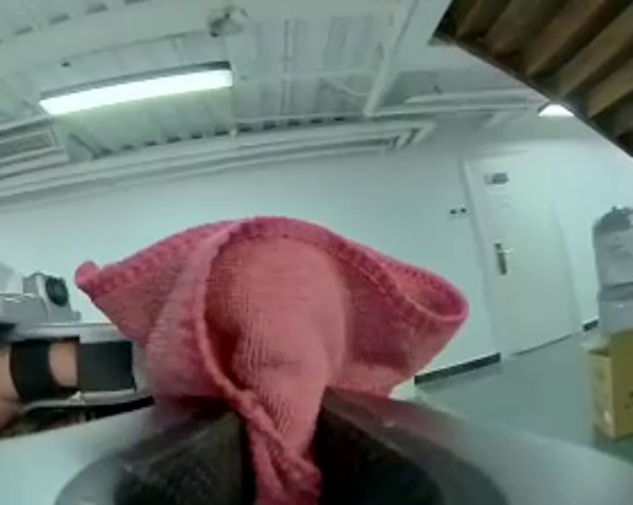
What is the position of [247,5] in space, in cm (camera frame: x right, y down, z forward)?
(-35.2, -132.0, 154.7)

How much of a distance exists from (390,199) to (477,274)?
3.663 ft

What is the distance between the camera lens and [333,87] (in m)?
2.668

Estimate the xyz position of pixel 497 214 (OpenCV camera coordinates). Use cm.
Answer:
(185.0, -35.7, 332.7)

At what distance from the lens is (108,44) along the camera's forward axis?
1487mm

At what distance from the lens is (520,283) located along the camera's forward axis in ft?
10.688

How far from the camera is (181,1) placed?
1502 millimetres

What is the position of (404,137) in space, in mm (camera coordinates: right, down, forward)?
(836, -1067, 3094)

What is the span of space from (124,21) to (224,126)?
59.96 inches

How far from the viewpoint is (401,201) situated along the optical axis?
10.581 ft

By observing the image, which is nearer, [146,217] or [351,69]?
[351,69]

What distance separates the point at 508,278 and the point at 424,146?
1.563m

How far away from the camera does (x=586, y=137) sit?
11.630 feet

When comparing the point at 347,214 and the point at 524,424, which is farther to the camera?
the point at 347,214

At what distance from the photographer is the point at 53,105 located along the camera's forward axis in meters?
1.599

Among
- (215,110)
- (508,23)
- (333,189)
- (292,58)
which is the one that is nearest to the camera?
(508,23)

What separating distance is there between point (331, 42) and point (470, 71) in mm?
1192

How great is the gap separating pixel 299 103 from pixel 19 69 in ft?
7.029

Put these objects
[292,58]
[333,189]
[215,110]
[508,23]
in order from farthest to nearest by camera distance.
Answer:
[333,189] > [215,110] > [292,58] > [508,23]

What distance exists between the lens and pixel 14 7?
1.176 meters

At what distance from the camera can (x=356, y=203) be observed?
3.164m

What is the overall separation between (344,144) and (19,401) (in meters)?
3.199
